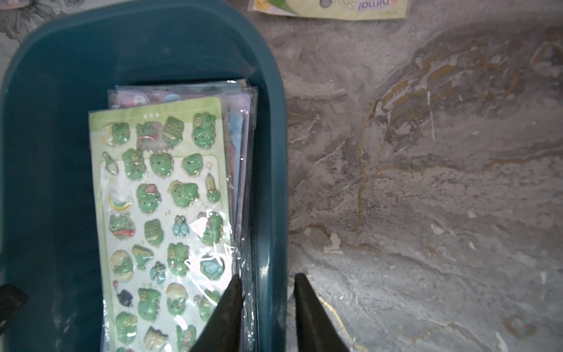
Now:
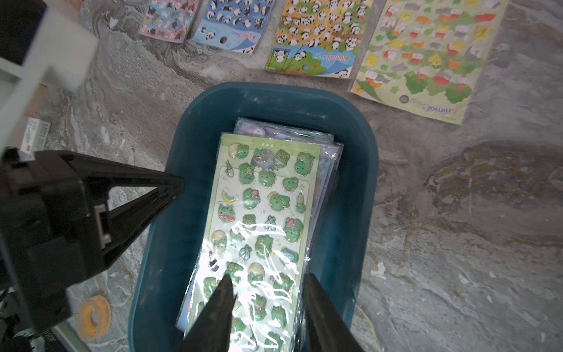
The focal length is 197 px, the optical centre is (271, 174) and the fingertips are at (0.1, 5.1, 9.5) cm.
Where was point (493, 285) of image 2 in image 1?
[474, 227]
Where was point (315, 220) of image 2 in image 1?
[240, 206]
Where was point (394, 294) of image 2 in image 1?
[356, 269]
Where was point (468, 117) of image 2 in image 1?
[413, 4]
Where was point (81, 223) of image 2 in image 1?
out of view
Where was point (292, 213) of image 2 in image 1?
[205, 205]
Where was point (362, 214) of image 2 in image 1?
[272, 184]
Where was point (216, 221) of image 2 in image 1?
[111, 240]
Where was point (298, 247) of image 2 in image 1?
[221, 250]
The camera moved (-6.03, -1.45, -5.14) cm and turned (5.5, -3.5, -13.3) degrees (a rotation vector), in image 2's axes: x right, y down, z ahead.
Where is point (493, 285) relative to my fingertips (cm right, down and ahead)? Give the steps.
Match in image 1: (474, 227)
Lens distortion: small, but non-square pixels can throw off triangulation
Depth ≈ 15.5 cm
Right of the camera ≈ 17.5 cm
Down from the camera ≈ 8.2 cm
Offset = (right, down, depth) − fingertips = (17.5, 8.2, 15.5) − (0.1, 5.1, 9.5) = (17.4, 3.1, 6.0) cm
Between the fingers? no
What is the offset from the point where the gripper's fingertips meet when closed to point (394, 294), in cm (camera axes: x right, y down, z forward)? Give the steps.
Match in image 1: (356, 269)
Lens distortion: small
Without the rotation = (356, 269) rotated by (-5.5, 3.5, 13.3) degrees = (347, 317)
Disparity in x = 347 − 394 = -47 px
Pixels from centre = 347 − 271 = 76 px
Depth = (focal length × move right − pixels from centre × move ahead) ÷ disparity = (197 × (-6.03) − 76 × (-5.14)) ÷ (-47) = (-1187.91 − (-390.64)) ÷ (-47) = -797.27 ÷ (-47) = 17.0 cm
Right of the camera ≈ 10.7 cm
Down from the camera ≈ 9.7 cm
Offset = (right, down, depth) − fingertips = (10.7, 9.7, 17.0) − (0.1, 5.1, 9.5) = (10.6, 4.6, 7.5) cm
Between the fingers? no
